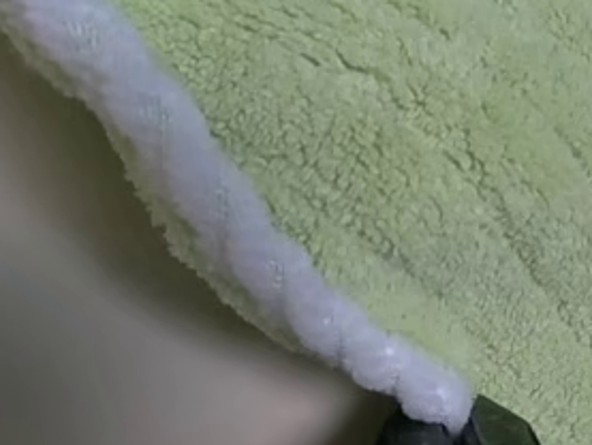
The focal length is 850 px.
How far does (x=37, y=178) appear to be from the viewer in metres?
0.113

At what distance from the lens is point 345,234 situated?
0.112 m

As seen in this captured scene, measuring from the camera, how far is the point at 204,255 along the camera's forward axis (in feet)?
0.316

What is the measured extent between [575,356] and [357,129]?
4.5cm

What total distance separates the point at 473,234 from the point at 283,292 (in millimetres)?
35

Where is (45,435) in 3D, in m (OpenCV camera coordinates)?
(-0.030, 0.026, 0.102)

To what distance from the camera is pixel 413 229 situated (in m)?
0.115

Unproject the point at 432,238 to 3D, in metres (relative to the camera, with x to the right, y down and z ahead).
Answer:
(0.019, 0.002, 0.116)

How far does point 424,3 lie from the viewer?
0.121 meters

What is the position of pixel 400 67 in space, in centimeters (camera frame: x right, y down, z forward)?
(1.4, -2.1, 11.8)

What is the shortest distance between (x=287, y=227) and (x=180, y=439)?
0.030 meters

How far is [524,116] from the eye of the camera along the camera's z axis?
4.84 inches

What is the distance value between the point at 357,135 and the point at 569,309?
4.0 centimetres

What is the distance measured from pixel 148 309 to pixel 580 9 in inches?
3.04

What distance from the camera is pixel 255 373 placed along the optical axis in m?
0.113

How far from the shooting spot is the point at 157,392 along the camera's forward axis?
107 mm

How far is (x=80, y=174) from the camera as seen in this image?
11.6cm
